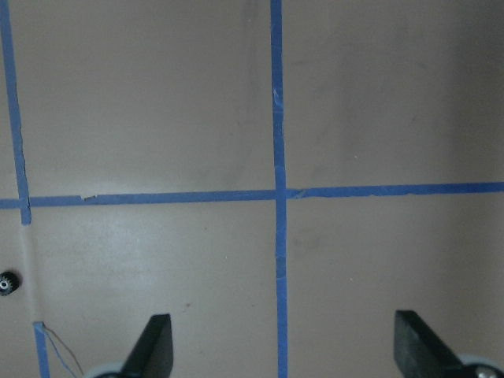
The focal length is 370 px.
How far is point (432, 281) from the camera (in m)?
0.36
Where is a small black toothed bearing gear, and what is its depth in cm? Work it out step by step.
Location: (9, 281)
Edge pixels: (9, 272), (9, 294)
Apparent span = 294 - 272 = 22 px
Actual span ~ 2.2 cm
Distance = focal length * actual span / apparent span = 370 * 2.2 / 22 = 37.0 cm
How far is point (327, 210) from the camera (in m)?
0.35
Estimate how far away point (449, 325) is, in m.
0.37
